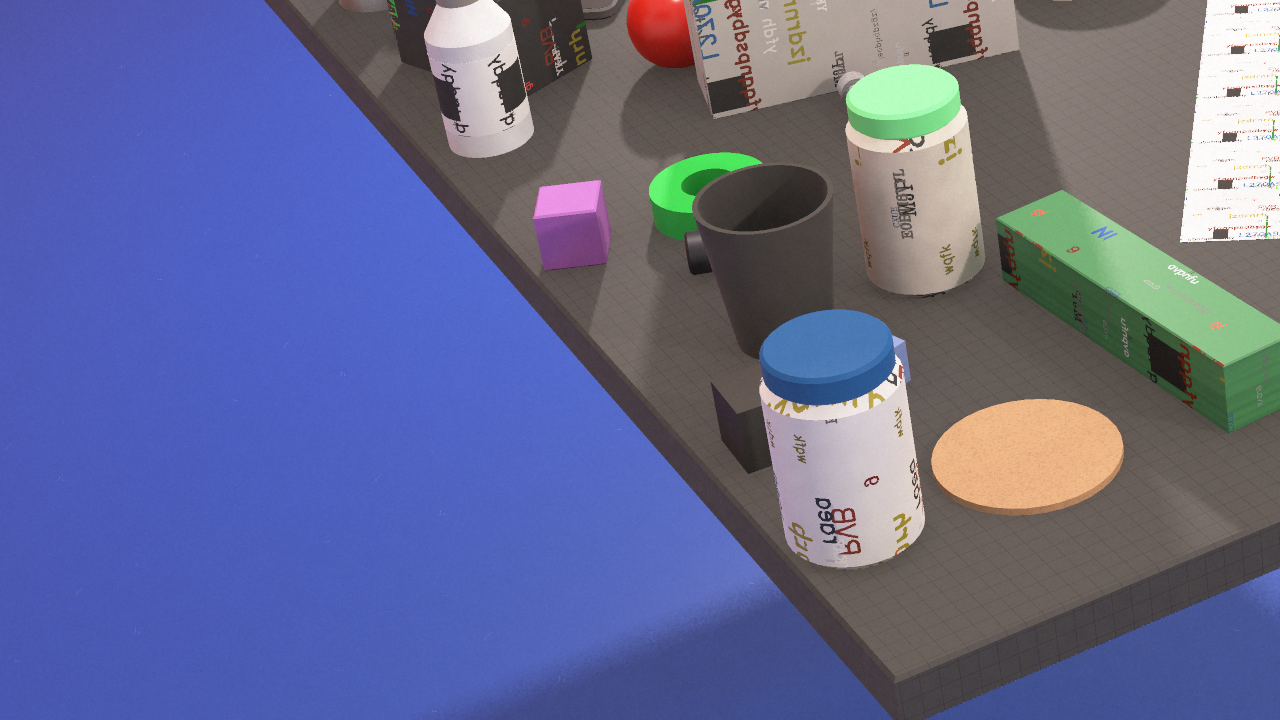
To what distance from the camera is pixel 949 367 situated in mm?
1520

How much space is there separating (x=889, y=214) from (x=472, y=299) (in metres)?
1.51

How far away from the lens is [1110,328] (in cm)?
149.4

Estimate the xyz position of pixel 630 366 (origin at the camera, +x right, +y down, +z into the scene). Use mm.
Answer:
(-5, 3, 1575)

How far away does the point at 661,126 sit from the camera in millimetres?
1805

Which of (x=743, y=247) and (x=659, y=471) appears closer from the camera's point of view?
(x=743, y=247)

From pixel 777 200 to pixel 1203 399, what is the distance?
263 mm

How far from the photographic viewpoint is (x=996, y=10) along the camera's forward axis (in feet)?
5.88

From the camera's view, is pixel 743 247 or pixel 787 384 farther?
pixel 743 247

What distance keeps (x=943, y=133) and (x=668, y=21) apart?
0.34 meters

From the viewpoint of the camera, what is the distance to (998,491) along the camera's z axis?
1.41m

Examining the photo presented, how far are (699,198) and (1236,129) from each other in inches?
13.47

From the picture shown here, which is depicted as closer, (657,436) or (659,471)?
(657,436)

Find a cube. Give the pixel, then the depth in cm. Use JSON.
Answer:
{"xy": [572, 225], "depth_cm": 165.9}

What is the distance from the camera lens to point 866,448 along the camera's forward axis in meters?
1.35

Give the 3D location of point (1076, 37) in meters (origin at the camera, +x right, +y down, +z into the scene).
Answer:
(0.269, -0.199, 1.810)

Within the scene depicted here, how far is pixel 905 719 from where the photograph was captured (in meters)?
1.32

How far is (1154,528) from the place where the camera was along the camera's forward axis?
137.4 centimetres

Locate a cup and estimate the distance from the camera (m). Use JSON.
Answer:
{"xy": [769, 245], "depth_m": 1.504}
